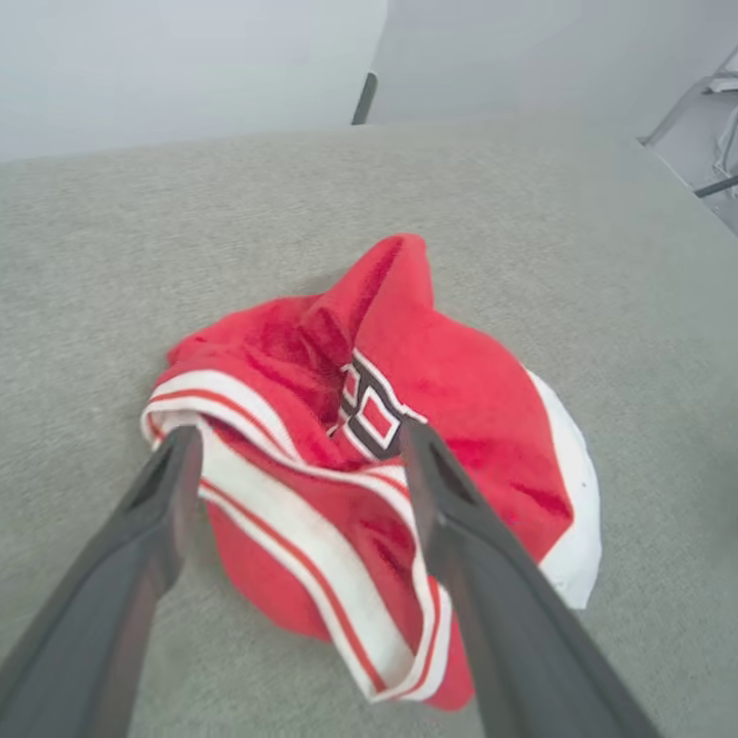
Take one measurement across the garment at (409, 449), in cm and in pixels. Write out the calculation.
True span ~ 14.1 cm
Edge pixels: (239, 591), (517, 361)
Span in pixels = sqrt((517 - 239)**2 + (591 - 361)**2) = 361 px
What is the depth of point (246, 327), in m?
0.25
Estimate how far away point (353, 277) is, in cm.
24.1
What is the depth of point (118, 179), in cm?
32.9
